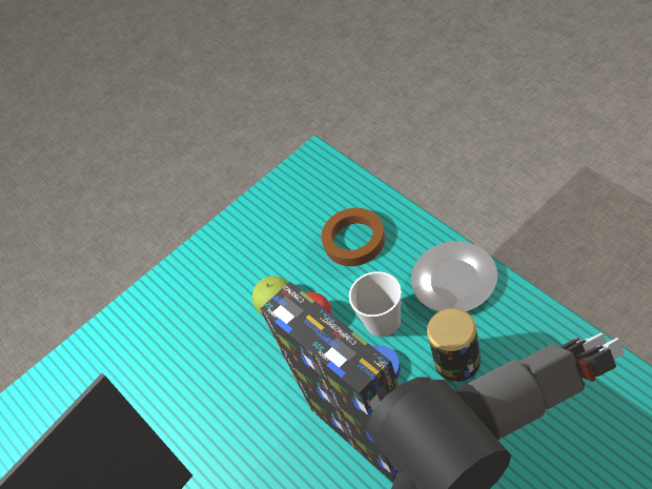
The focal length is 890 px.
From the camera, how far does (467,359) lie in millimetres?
1342

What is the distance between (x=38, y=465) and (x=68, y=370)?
1.786ft

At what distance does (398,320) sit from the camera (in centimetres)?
145.2

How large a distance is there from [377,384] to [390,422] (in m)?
0.138

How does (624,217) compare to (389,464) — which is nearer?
(389,464)

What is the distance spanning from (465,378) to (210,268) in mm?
522

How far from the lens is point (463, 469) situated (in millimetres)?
896

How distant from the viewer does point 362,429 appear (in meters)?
1.218

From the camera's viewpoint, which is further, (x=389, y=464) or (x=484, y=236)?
(x=484, y=236)

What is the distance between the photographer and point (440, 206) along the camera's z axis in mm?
2682

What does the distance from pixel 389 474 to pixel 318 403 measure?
0.488 ft

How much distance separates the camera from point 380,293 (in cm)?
148.0

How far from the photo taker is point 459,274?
1508 millimetres

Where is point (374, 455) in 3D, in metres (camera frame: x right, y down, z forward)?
(0.071, 0.306, 1.282)

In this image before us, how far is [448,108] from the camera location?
290.9 cm

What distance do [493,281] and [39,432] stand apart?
0.801 meters

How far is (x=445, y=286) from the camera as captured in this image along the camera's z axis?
1.501m

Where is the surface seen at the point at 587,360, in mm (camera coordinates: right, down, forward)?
(301, 133, 1015)

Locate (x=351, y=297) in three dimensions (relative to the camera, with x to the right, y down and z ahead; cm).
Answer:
(4.2, 8.5, 143.4)

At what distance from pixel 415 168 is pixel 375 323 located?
4.686 ft
